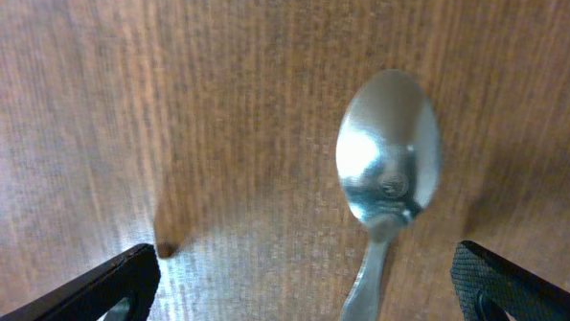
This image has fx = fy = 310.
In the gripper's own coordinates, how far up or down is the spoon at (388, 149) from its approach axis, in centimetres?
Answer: 3.5 up
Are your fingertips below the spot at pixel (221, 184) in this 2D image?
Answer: yes
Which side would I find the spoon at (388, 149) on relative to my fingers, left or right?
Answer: right
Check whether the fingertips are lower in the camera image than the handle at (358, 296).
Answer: no
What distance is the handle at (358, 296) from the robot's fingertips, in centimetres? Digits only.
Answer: 2.9
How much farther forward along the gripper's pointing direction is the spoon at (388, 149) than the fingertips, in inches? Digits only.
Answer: 0.2
